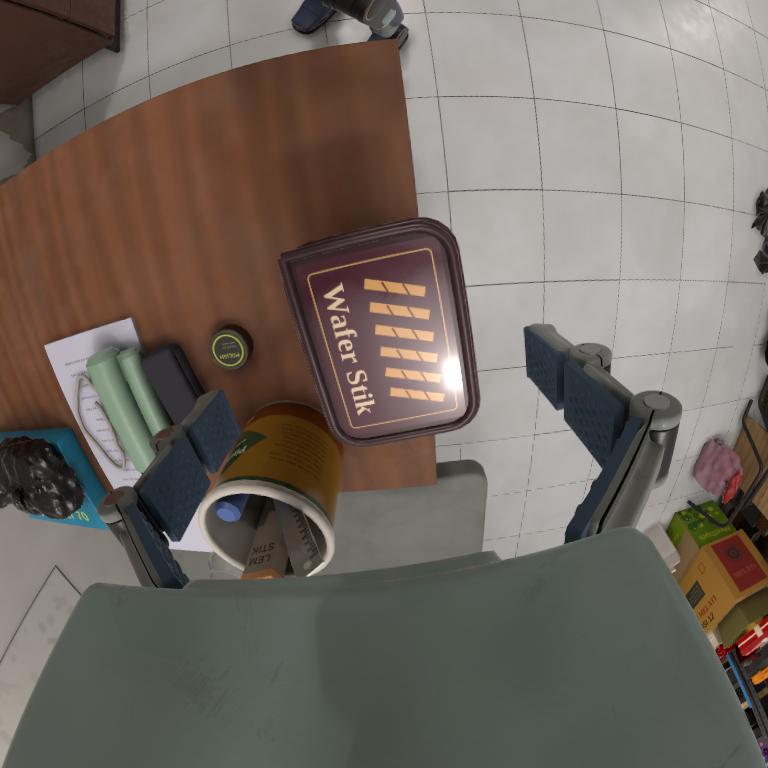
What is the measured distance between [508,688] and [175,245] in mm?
499

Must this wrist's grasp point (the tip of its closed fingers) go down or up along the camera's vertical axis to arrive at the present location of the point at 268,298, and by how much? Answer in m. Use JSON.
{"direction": "up", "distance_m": 0.100}

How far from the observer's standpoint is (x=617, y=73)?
2.676 feet

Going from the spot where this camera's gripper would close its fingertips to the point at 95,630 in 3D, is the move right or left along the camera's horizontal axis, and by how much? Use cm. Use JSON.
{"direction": "left", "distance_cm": 4.0}

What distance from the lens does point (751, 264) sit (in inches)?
42.23

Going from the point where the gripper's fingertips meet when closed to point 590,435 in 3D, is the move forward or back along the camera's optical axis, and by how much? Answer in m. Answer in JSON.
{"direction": "back", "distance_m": 0.061}

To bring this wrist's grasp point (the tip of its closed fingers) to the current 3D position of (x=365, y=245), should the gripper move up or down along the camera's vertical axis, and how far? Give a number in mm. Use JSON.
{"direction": "up", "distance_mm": 89}

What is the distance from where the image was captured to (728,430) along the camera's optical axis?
4.788ft

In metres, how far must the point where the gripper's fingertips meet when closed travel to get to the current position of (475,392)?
0.135

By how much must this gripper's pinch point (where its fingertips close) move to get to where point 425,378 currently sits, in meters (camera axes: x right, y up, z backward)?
(0.035, 0.003, -0.112)

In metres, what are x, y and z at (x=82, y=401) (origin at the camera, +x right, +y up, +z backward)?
(-0.490, -0.028, -0.495)

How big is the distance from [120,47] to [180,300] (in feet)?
4.231

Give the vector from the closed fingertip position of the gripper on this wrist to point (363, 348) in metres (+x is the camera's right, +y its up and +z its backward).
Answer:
(-0.009, 0.024, -0.101)

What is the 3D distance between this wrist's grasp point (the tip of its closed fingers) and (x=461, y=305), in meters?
0.113

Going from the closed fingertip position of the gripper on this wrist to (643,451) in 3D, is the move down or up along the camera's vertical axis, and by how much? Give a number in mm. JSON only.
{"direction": "down", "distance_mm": 18}

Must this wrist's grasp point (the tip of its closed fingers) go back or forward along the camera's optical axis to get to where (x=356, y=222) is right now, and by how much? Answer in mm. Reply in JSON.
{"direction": "forward", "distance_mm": 227}

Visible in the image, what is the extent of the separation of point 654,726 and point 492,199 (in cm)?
123.0

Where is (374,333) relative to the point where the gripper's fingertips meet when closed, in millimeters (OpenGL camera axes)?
(-2, 34, -96)

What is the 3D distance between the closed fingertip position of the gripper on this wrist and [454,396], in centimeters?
13.2

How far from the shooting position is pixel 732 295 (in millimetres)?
1143
